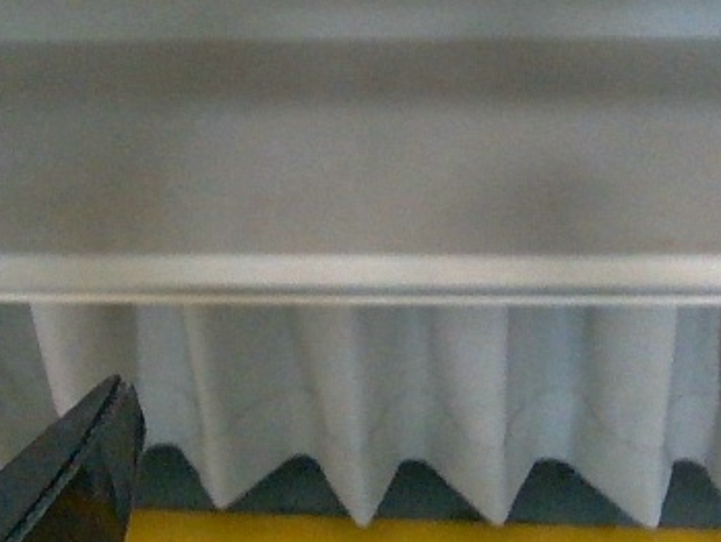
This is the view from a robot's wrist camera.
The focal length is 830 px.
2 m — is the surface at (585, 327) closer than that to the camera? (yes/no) Yes.
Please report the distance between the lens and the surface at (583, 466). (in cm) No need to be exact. Its depth is about 80 cm.
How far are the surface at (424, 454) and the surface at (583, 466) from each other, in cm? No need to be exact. Approximately 15 cm.
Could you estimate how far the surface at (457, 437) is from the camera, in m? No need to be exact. Maybe 0.75 m.
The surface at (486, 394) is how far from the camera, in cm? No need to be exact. It's roughly 77 cm from the lens.
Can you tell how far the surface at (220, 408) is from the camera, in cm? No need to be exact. 76 cm, roughly.
